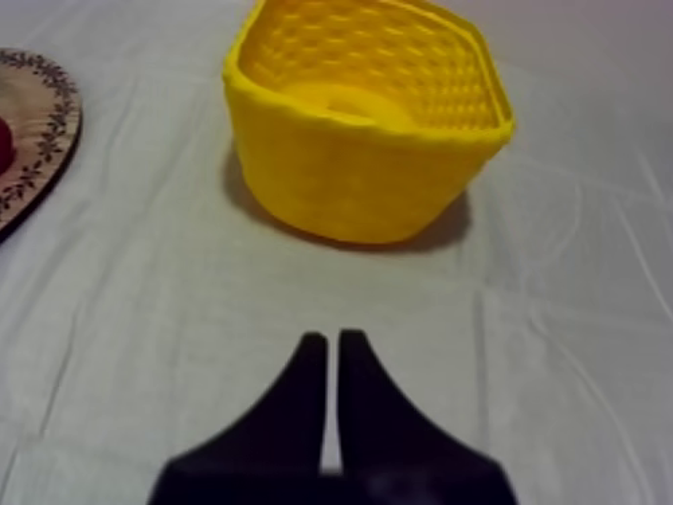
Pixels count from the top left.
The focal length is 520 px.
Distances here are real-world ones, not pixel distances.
the spot at pixel (621, 289) distance from the spot at pixel (85, 433)	39 cm
further back: the spot at pixel (126, 237) or the spot at pixel (79, 120)	the spot at pixel (79, 120)
estimated depth of the spot at pixel (427, 82)	43 cm
the spot at pixel (18, 321) distance from viewpoint	26 cm
range to the spot at pixel (621, 289)	38 cm
the spot at pixel (18, 321) → the spot at pixel (126, 237) length	9 cm
the spot at pixel (78, 290) vs the spot at pixel (85, 433) closest	the spot at pixel (85, 433)
